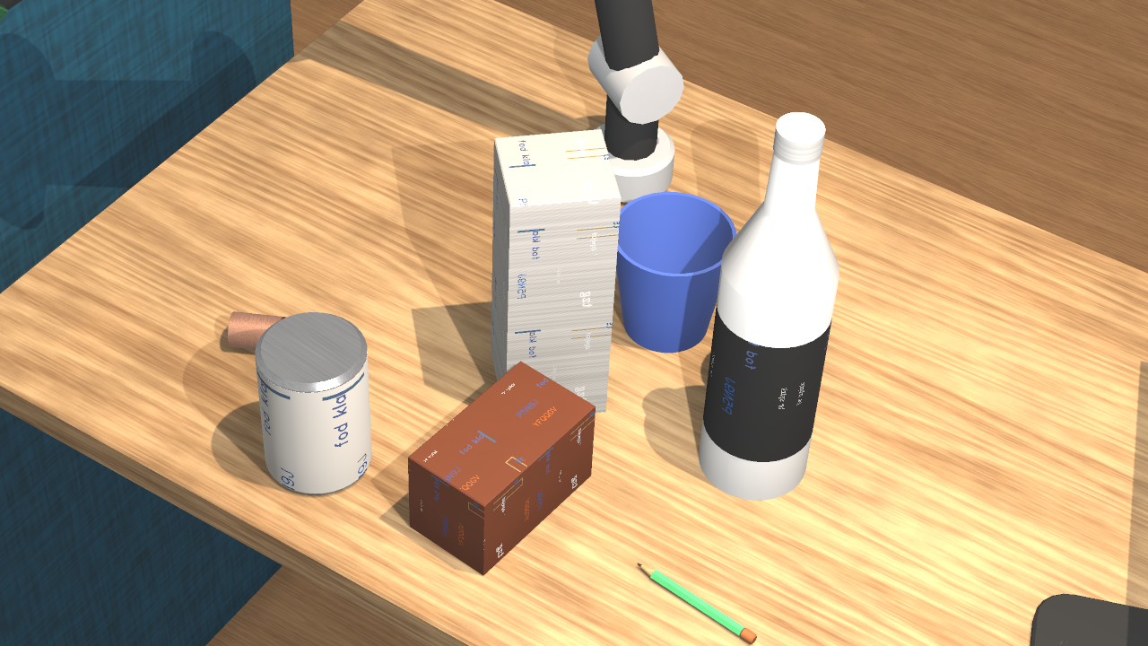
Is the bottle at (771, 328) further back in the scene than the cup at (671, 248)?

No

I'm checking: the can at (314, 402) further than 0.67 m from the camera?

Yes

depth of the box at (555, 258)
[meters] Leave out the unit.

1.40

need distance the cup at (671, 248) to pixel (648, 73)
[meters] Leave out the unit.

0.13

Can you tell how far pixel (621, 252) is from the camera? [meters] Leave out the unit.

1.50

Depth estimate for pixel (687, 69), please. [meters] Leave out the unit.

3.24

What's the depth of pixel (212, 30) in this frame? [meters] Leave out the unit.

1.94

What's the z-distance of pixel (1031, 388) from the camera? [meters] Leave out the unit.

1.55

